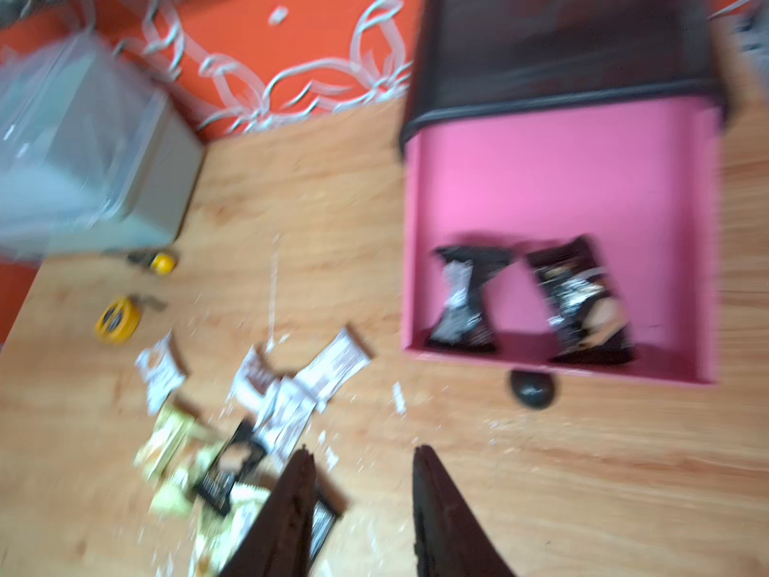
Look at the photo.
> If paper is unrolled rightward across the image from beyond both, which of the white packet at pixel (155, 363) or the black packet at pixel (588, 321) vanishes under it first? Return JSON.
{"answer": "the white packet"}
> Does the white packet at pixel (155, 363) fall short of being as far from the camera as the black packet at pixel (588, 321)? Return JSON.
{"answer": "no"}
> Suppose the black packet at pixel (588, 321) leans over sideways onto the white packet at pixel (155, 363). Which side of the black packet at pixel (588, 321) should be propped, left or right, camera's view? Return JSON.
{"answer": "left"}
